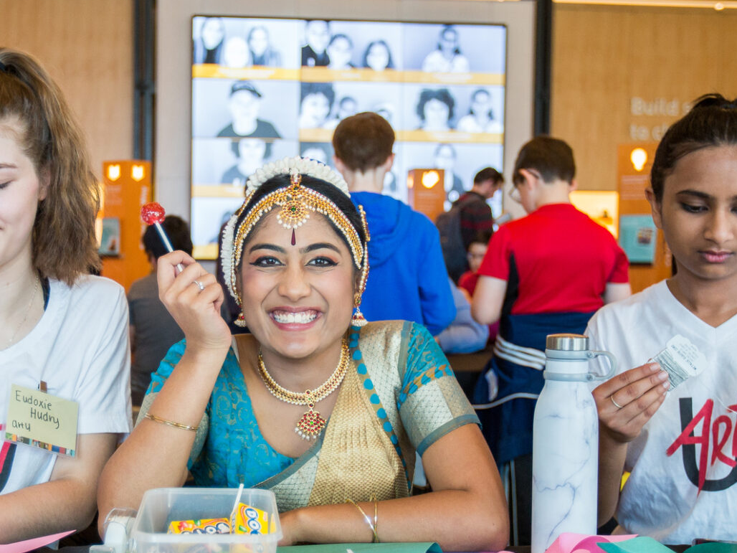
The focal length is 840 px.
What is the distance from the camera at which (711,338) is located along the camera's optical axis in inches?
68.7

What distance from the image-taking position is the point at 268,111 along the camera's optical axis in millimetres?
6483

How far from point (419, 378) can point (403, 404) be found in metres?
0.06

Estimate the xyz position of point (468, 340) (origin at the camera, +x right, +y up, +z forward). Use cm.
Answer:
(42, -28, 370)

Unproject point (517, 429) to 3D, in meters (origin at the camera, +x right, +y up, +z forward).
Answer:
(0.50, -0.53, 2.95)

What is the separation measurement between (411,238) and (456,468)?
5.26 ft

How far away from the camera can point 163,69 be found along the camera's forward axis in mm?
6455

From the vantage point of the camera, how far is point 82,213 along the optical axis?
5.23ft

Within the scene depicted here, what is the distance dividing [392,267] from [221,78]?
4.04m

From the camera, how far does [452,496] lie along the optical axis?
1.27m

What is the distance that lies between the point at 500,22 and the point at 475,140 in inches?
37.8

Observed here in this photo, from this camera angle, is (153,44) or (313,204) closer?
(313,204)

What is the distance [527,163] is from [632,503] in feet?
6.52

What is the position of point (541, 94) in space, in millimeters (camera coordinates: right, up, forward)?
(1356, 1449, 7036)

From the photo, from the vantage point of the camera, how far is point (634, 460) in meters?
1.74

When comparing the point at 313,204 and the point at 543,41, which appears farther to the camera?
the point at 543,41

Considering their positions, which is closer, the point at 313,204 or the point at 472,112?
the point at 313,204

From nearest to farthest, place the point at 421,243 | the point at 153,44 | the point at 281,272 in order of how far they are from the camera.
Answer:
1. the point at 281,272
2. the point at 421,243
3. the point at 153,44

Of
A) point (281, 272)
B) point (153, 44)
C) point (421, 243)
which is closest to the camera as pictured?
point (281, 272)

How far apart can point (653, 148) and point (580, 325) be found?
402 centimetres

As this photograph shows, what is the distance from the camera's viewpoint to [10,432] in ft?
4.02

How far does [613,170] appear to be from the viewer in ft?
23.8

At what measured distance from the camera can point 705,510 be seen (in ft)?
5.46
